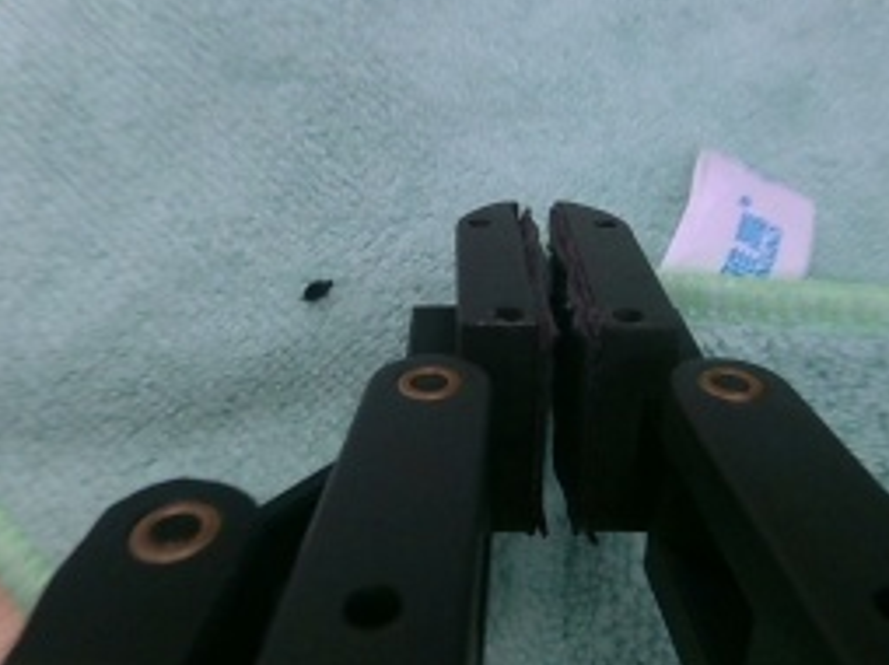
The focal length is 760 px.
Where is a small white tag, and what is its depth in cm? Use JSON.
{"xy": [747, 222], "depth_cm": 12.6}
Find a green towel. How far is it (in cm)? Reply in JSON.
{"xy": [313, 54], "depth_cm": 13.8}
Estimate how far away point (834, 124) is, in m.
0.136
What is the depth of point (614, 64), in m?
0.139
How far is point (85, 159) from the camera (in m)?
0.129
